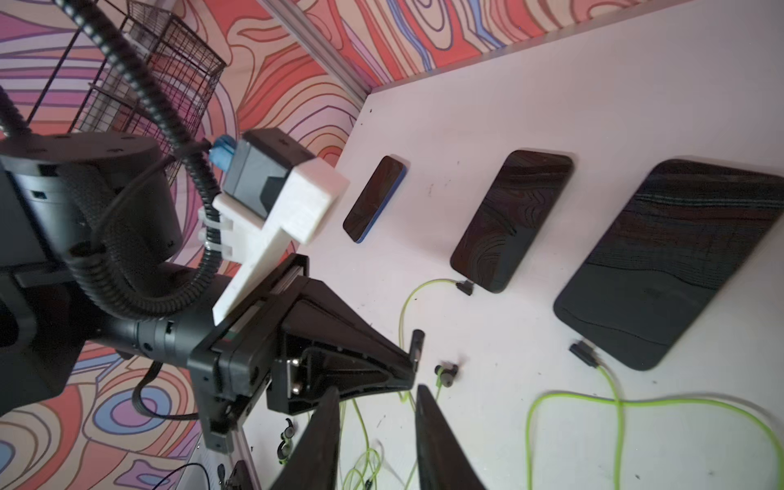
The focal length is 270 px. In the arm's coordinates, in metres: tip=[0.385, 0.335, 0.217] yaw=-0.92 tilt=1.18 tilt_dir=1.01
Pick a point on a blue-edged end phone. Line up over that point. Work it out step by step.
Blue-edged end phone: at (390, 170)
Where the gripper would land: (541, 424)
Gap right in the image: about -0.132 m
Gap up in the image: about 0.348 m
Image right, in the arm's axes = (cos(yaw), sin(yaw)) = (cos(-0.92), sin(-0.92)) = (0.606, -0.796)
Image up, in the arm's axes = (-sin(yaw), cos(yaw)) = (0.796, 0.606)
Move = gap right * image right + gap up * image up = -0.132 * (0.606, -0.796) + 0.348 * (0.796, 0.606) = (0.197, 0.316) m
New position = tip + move = (0.385, 0.335) + (0.197, 0.316) = (0.582, 0.651) m
Length of the move = sqrt(0.197^2 + 0.316^2) = 0.372 m
Already lined up (within 0.02 m)? 0.372 >= 0.02, so no
